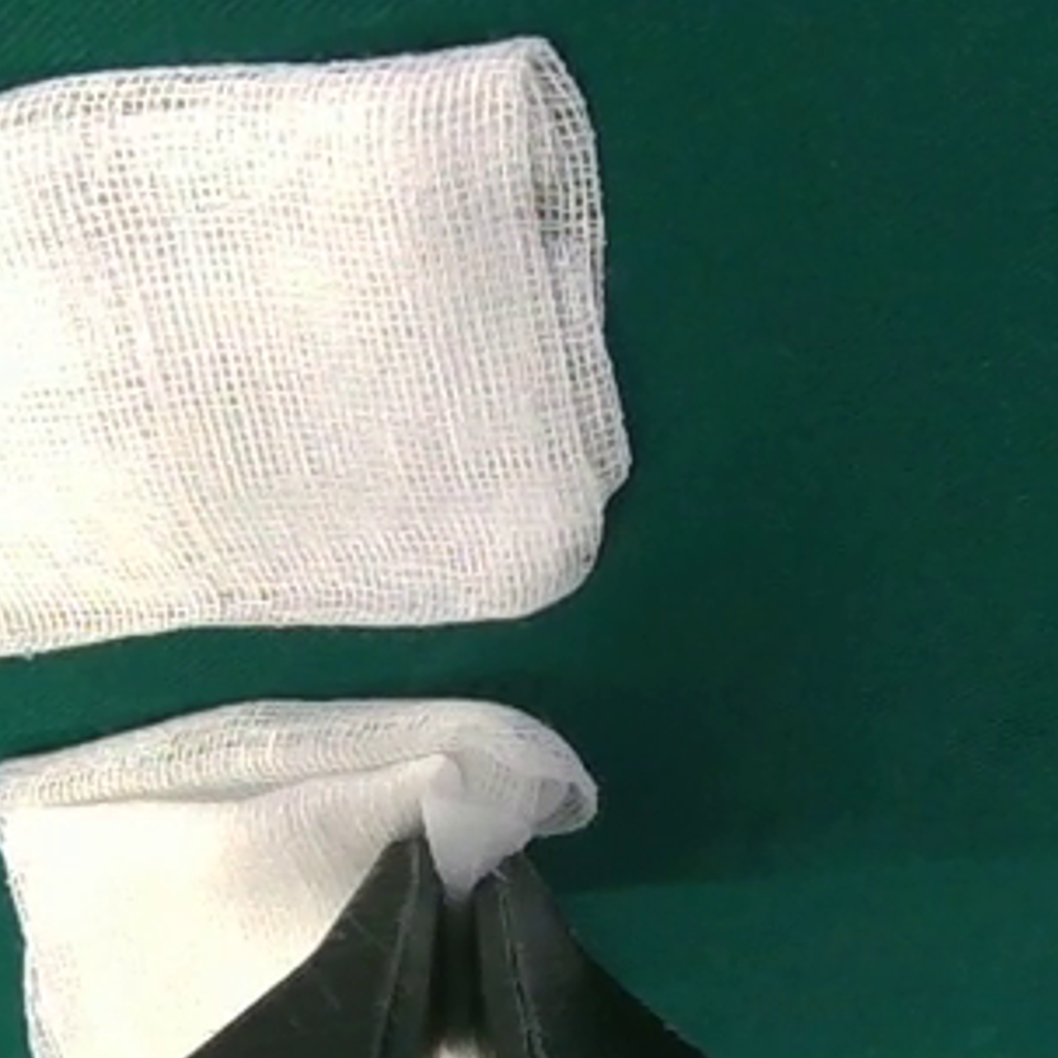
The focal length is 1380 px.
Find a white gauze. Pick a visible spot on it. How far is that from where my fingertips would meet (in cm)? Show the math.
Where the fingertips would meet: at (458, 875), depth ≈ 14.9 cm
White gauze: at (221, 340), depth ≈ 12.0 cm
Ahead = object depth − fingertip depth = 12.0 − 14.9 = -2.9 cm
Right of the fingertips ≈ -2.0 cm
Down from the fingertips ≈ -5.0 cm
Distance = √(ahead² + right² + down²) = √((-2.9)² + (-2.0)² + (-5.0)²) = 6.1 cm
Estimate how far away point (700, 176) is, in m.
0.109
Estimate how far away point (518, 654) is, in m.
0.135
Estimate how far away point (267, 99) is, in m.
0.108
